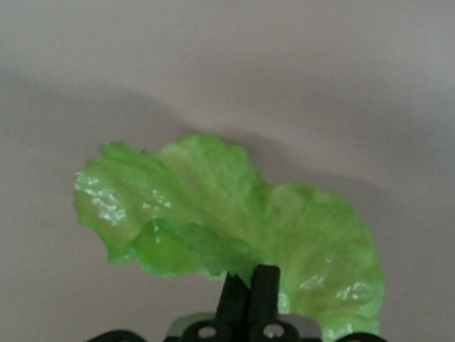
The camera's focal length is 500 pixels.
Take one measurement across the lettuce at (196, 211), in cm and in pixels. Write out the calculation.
Physical span ≈ 12.7 cm
Opposite edges: (84, 169), (384, 283)
Span in the image = sqrt((384 - 84)^2 + (283 - 169)^2) = 321 px
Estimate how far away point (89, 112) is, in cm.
28.3
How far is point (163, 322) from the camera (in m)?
0.32
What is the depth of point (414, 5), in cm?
29.2
